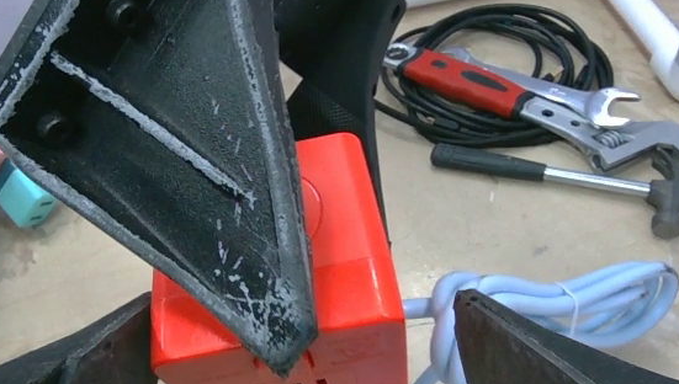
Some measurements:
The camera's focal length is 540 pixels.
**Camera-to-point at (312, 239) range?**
4.9 inches

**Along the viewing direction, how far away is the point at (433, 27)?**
19.3 inches

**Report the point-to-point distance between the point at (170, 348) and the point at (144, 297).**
0.8 inches

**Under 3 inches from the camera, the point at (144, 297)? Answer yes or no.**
No

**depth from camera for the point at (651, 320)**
10.7 inches

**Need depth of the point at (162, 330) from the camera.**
4.7 inches

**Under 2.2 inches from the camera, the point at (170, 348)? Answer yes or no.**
No

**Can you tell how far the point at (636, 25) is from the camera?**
17.6 inches

